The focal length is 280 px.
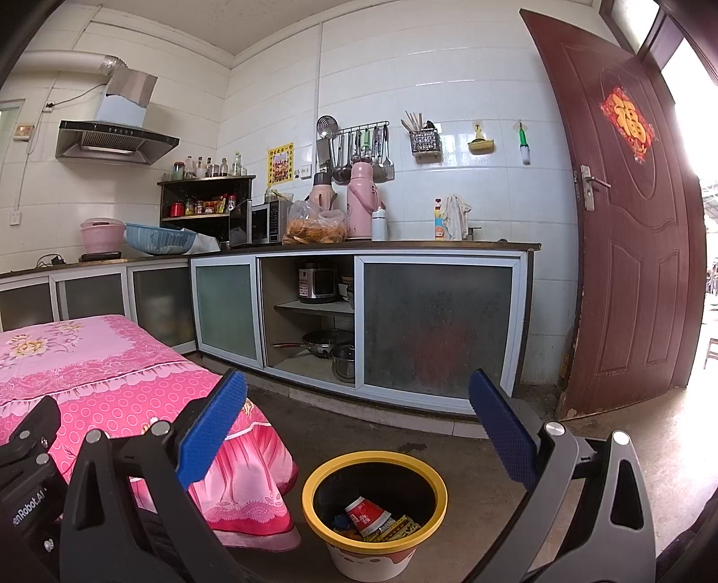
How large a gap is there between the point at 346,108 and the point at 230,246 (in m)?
1.188

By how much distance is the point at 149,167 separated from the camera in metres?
1.538

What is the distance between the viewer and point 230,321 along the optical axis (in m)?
1.373

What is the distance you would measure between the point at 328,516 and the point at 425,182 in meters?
1.505

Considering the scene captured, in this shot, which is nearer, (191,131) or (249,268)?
(249,268)

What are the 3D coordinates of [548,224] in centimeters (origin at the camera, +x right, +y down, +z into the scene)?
(96.6, -34.0, 114.0)

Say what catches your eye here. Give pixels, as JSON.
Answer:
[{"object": "pink-covered table", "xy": [89, 358]}]

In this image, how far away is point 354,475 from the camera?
0.516 metres

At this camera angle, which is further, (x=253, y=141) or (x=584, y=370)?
(x=253, y=141)

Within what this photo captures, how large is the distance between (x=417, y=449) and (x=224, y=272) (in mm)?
1246

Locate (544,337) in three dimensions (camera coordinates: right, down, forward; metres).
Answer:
(0.979, 0.246, 1.212)

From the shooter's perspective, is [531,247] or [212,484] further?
[531,247]

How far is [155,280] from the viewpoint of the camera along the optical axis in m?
1.304

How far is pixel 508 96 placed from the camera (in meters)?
1.092

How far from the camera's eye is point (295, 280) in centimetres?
148.2

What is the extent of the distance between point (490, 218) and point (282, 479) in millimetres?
1395

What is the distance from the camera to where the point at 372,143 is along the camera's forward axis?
4.881ft

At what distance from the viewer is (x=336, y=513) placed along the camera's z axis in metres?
0.481
